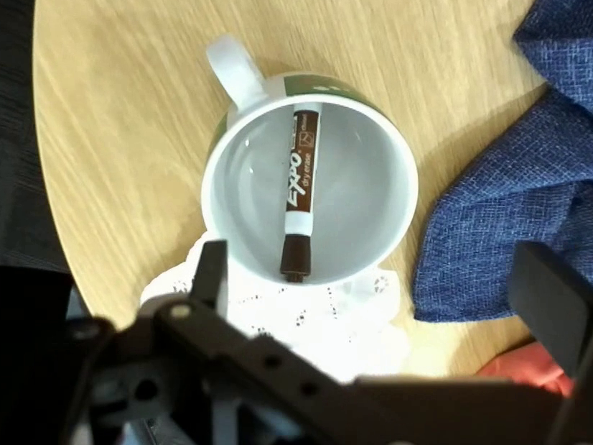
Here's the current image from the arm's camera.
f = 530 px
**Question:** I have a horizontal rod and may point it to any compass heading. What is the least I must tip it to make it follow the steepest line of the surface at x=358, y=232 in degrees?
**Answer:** 82

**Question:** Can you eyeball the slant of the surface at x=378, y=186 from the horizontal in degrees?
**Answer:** 77

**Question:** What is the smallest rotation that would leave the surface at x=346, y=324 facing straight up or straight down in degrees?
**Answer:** 10

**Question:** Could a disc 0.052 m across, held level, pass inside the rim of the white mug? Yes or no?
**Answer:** yes

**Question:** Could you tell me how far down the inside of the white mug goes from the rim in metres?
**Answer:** 0.078

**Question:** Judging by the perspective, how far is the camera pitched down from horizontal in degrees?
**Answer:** 61

